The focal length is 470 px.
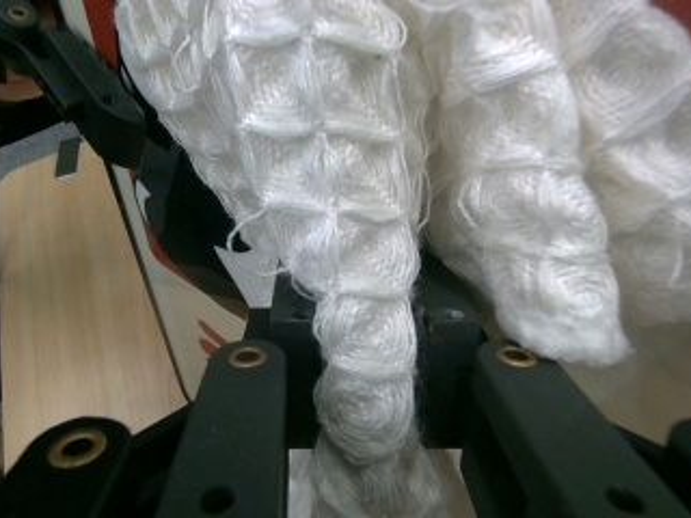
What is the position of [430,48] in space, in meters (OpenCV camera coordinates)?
(0.012, -0.031, 0.069)

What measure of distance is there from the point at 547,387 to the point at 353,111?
1.87 inches

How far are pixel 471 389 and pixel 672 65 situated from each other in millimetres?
54

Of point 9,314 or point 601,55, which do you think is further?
point 9,314

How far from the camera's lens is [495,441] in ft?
0.223

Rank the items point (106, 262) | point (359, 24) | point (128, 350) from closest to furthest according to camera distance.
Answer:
point (359, 24) → point (128, 350) → point (106, 262)

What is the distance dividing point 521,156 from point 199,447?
5.8cm

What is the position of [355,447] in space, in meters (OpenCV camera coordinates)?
(0.001, 0.030, 0.074)

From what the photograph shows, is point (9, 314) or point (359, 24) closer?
point (359, 24)

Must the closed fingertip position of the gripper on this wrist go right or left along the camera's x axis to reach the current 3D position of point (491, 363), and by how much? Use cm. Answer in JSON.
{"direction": "right", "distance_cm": 2.0}

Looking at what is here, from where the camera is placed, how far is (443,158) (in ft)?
0.253

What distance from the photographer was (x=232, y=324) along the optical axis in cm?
18.6

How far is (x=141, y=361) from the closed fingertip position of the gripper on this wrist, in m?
0.274

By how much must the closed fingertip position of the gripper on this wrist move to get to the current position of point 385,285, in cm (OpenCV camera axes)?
(0.4, -0.2, -4.0)

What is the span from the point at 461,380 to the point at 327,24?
0.191 feet

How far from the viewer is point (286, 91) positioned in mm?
68

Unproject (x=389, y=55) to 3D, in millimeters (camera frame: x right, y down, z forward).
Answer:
(6, -29, 66)

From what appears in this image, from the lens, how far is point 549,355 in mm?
73

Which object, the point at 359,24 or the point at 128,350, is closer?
the point at 359,24

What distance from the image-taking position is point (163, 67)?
0.077 metres

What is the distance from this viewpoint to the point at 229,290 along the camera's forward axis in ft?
0.556

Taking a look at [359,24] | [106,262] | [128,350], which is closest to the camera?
[359,24]

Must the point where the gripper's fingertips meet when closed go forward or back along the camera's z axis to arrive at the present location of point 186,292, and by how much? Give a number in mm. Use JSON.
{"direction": "forward", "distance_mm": 81}

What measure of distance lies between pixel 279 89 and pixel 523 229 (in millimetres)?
42

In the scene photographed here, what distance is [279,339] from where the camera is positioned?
0.076 meters

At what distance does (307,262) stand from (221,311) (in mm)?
120

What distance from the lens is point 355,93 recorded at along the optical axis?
0.222 feet
